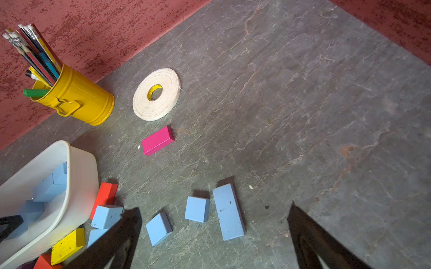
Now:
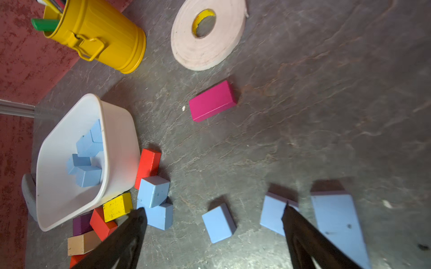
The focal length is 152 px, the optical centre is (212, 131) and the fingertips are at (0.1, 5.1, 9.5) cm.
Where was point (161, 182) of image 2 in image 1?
[115, 206]
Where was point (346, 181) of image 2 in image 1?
[232, 178]
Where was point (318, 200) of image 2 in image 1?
[215, 191]
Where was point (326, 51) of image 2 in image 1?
[219, 108]
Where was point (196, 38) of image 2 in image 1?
[150, 100]
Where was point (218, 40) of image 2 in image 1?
[163, 102]
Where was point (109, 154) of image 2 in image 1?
[71, 186]
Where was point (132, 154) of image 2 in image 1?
[92, 189]
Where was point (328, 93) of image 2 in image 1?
[221, 129]
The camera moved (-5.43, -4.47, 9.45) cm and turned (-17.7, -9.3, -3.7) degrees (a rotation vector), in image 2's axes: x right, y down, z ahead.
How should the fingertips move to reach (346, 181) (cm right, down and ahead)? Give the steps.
In image 1: (232, 178)
Lens distortion: small
With the camera's turn undone = (232, 178) rotated by (17.7, 9.3, 3.7) degrees = (255, 132)
Parallax in x = 255 − 346 = -91 px
Pixels from centre = 255 − 212 = 43 px
Depth = (focal length × move right − pixels from centre × move ahead) ÷ parallax = (152 × (-5.43) − 43 × 9.45) ÷ (-91) = (-825.36 − 406.35) ÷ (-91) = -1231.71 ÷ (-91) = 13.5 cm
Right of the camera ≈ 11.9 cm
Down from the camera ≈ 4.2 cm
From the fingertips = (right, down, depth) − fingertips = (11.9, 4.2, 13.5) − (0.1, 5.1, 9.5) = (11.8, -0.9, 4.0) cm
Would closing now pinch that exact spot? no
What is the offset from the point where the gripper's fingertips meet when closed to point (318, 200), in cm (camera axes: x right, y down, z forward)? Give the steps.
In image 1: (215, 191)
Lens distortion: small
With the camera's turn undone = (215, 191) rotated by (17.7, 9.3, 3.7) degrees = (237, 142)
Parallax in x = 237 − 318 = -81 px
Pixels from centre = 237 − 212 = 25 px
Depth = (focal length × move right − pixels from centre × move ahead) ÷ parallax = (152 × (-5.43) − 25 × 9.45) ÷ (-81) = (-825.36 − 236.25) ÷ (-81) = -1061.61 ÷ (-81) = 13.1 cm
Right of the camera ≈ 9.2 cm
Down from the camera ≈ 5.5 cm
From the fingertips = (right, down, depth) − fingertips = (9.2, 5.5, 13.1) − (0.1, 5.1, 9.5) = (9.1, 0.4, 3.6) cm
Would closing now pinch that exact spot? no
